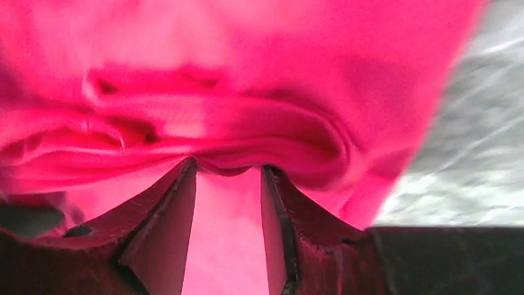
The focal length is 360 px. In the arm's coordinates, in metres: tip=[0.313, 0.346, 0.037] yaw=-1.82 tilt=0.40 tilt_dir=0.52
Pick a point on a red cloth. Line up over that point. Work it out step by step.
Red cloth: pixel (126, 40)
Where the gripper would land: (227, 167)
Offset right in the image: about -0.040 m
Offset up in the image: about 0.050 m
Image right, in the arm's axes = (cos(yaw), sin(yaw)) = (cos(-1.82), sin(-1.82)) = (-0.247, -0.969)
Image up, in the arm's axes = (-sin(yaw), cos(yaw)) = (0.969, -0.247)
Move = offset right * image right + offset up * image up = -0.040 * (-0.247, -0.969) + 0.050 * (0.969, -0.247) = (0.058, 0.026) m
New position = tip + move = (0.313, 0.346) + (0.058, 0.026) = (0.371, 0.372) m
Distance to move = sqrt(0.058^2 + 0.026^2) = 0.064 m
Lined up before the move (within 0.02 m)? 0.064 >= 0.02, so no
